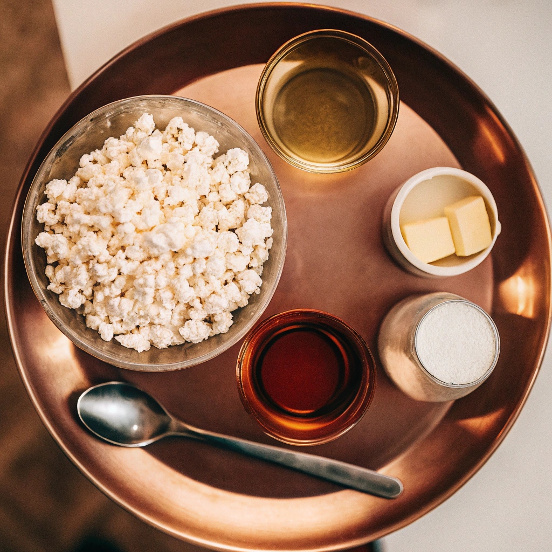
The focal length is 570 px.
What's the length of the vector from the glass bowl of oil @ column 327, row 101 to the clear glass bowl @ column 67, row 168?
[A] 0.155 m
[B] 0.227 m
[C] 0.334 m
A
distance from the surface at column 304, row 374 to the metal spoon @ column 156, row 423?
[A] 0.090 m
[B] 0.162 m
[C] 0.292 m
A
Where along the depth axis is the glass bowl of oil @ column 327, row 101, counting from the camera?
[A] 0.342 m
[B] 0.486 m
[C] 0.240 m
A
The glass of dark liquid @ column 305, row 376 to the surface at column 489, row 117, how far?
[A] 0.097 m
[B] 0.187 m
B
